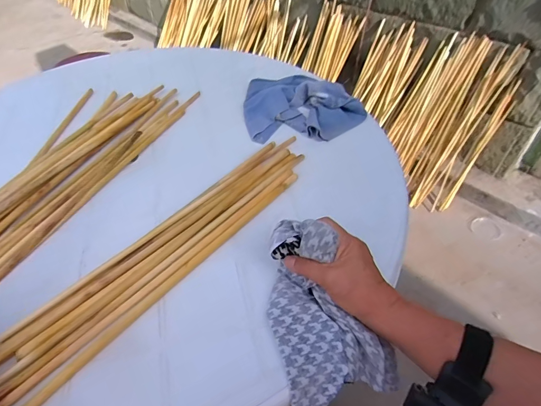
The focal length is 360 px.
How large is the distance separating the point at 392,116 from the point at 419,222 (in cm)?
40.0

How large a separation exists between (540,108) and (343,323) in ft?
3.564

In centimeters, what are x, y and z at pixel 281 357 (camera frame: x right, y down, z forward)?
(1.0, 15.6, 36.2)

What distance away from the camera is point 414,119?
1338mm

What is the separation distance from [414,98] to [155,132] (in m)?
1.022

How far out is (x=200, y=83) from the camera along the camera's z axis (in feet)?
2.456

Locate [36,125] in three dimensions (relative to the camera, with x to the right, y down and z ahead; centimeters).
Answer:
(-46.3, -15.3, 65.0)

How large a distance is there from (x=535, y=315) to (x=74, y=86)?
4.387ft

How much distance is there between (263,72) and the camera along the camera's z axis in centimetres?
76.5

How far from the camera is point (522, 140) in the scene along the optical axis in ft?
3.953

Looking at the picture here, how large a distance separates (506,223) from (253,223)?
1107mm

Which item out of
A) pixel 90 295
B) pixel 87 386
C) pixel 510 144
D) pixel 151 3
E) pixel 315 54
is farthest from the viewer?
pixel 151 3

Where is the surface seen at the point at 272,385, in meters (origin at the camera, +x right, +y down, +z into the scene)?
(0.000, 0.179, 0.350)

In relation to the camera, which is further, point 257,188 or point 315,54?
point 315,54

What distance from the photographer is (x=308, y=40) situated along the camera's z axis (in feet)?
5.045

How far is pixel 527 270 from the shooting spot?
1.188 meters

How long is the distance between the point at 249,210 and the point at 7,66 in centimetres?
230.6

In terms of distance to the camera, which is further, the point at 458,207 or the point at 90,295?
the point at 458,207

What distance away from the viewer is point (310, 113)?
66.3cm

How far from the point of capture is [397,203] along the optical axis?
1.782 feet

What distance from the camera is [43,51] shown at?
202.4 cm

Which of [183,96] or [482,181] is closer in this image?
[183,96]

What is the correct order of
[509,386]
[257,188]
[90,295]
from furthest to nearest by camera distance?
[257,188]
[90,295]
[509,386]
